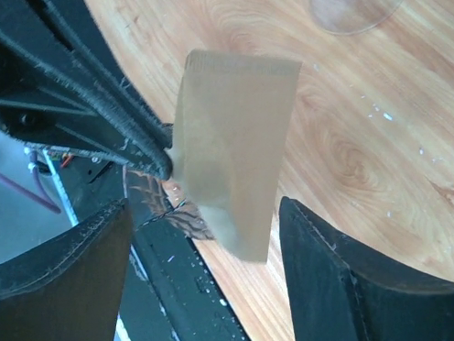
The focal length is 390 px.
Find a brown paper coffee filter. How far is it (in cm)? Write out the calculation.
Location: (237, 88)
Opposite edges: (173, 143), (280, 162)
Span in pixels = sqrt((280 - 173)**2 + (162 - 143)**2) = 109 px
Physical span ~ 4.2 cm
Depth = focal length * physical span / span in pixels = 390 * 4.2 / 109 = 15.0 cm
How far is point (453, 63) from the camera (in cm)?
30.0
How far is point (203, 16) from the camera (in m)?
0.44
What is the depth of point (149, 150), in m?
0.15
